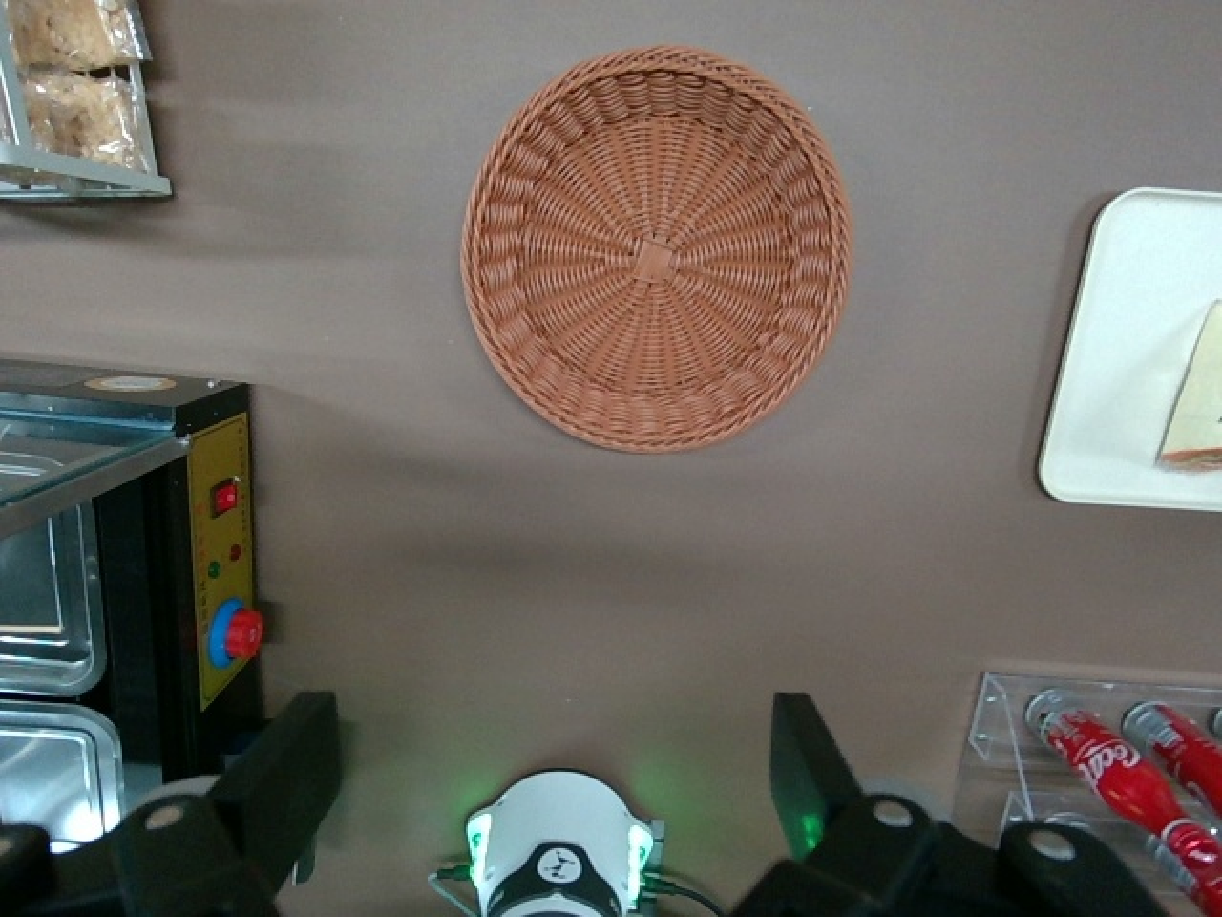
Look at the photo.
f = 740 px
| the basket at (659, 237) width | 0.288 m |
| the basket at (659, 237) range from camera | 0.589 m |
